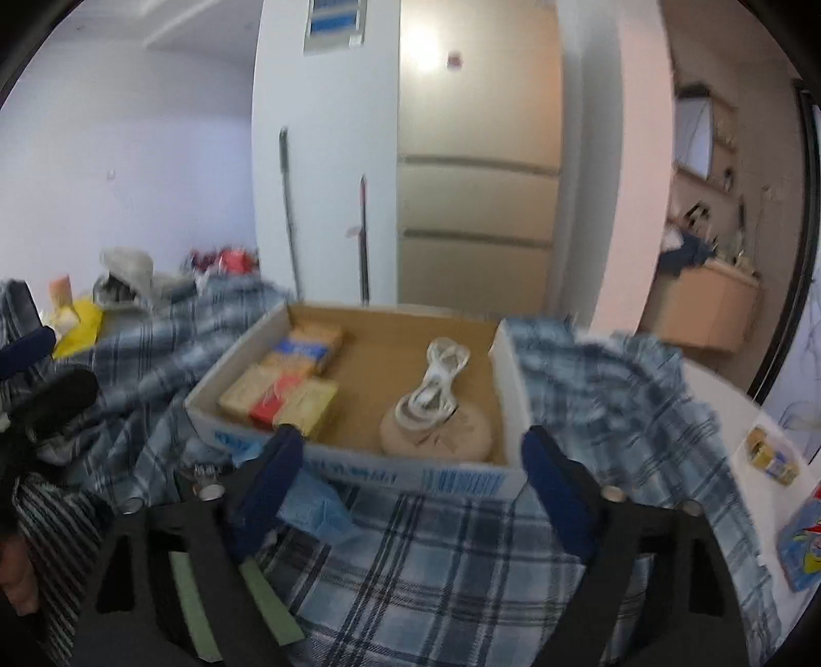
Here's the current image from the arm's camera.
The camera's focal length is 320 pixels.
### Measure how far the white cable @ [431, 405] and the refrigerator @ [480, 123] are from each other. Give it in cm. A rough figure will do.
93

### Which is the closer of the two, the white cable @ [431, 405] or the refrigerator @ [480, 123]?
white cable

